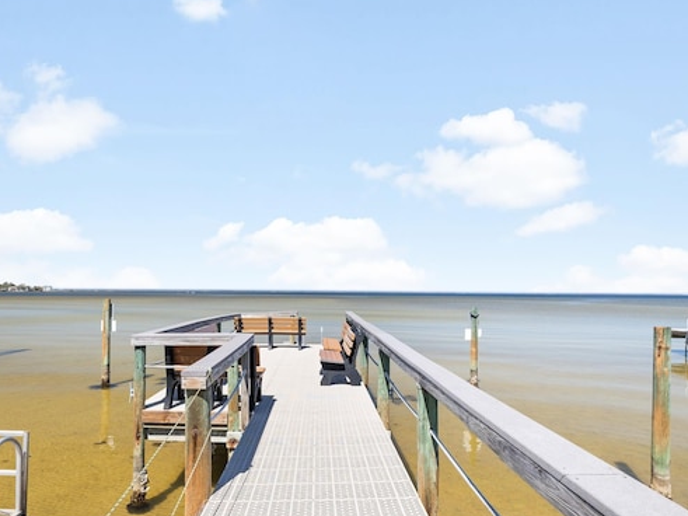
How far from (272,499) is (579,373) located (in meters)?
15.7

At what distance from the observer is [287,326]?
15.1 meters

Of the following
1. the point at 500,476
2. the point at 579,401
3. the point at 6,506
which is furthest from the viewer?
the point at 579,401

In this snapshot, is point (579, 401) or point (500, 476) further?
point (579, 401)

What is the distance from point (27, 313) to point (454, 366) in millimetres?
43600

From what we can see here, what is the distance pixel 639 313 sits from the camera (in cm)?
6805

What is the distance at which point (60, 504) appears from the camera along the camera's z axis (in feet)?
19.5

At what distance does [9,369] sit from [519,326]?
116ft

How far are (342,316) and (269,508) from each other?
1771 inches

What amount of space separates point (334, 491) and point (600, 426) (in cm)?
822

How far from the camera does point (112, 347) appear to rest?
2218cm

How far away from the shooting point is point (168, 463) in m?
7.71

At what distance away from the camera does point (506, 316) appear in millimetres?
57121

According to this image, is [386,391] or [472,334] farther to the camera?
[472,334]

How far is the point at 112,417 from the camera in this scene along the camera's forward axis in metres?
10.3

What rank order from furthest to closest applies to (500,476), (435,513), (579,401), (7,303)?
(7,303), (579,401), (500,476), (435,513)

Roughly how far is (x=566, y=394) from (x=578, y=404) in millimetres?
1185

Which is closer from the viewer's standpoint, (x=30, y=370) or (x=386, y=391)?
(x=386, y=391)

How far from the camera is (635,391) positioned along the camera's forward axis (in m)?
14.4

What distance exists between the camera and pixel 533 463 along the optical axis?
1942 millimetres

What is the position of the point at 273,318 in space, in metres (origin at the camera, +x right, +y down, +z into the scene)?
(-2.07, 1.82, 15.13)

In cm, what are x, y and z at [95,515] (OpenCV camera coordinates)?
(-285, 296, 567)

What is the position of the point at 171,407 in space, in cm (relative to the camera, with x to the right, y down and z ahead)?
(-222, 193, 648)
